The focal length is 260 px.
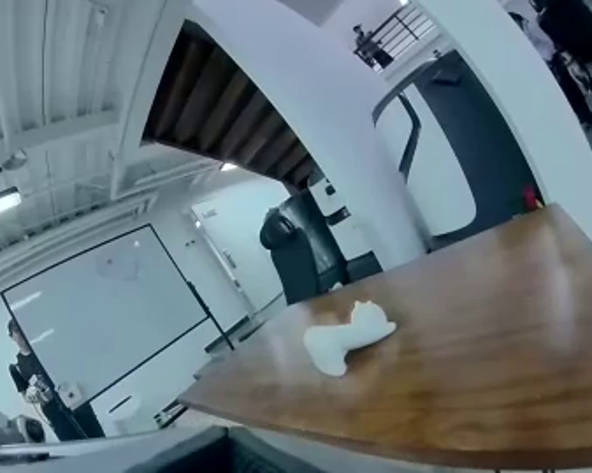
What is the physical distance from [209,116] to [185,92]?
409 millimetres

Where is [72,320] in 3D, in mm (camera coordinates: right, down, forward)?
(-1314, 459, 1158)

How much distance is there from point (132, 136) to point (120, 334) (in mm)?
1853

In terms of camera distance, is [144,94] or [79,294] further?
[144,94]

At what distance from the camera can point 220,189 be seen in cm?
424.1

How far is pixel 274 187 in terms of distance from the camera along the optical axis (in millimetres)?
4852

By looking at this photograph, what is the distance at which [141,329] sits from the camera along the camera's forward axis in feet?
4.664

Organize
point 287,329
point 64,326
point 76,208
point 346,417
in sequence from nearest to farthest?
point 346,417
point 287,329
point 64,326
point 76,208

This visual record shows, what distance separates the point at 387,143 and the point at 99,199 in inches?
125.78

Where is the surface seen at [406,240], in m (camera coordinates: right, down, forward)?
(0.674, 0.007, 1.644)

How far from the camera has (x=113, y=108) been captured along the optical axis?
2009 millimetres

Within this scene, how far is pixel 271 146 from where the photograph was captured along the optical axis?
124.55 inches

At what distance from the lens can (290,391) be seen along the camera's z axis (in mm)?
420

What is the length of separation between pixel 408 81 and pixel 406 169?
466 mm

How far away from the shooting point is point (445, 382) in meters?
0.270

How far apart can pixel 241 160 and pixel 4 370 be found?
12.030 ft

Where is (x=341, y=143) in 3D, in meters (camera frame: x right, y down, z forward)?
(0.275, -0.546, 1.606)

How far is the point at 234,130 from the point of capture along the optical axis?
280.8 centimetres

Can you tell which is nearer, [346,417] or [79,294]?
[346,417]

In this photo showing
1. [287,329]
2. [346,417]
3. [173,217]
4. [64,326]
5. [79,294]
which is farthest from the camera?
[173,217]

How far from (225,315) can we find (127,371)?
2.148m

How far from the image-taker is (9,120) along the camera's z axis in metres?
1.219

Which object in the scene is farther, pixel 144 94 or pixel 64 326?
pixel 144 94
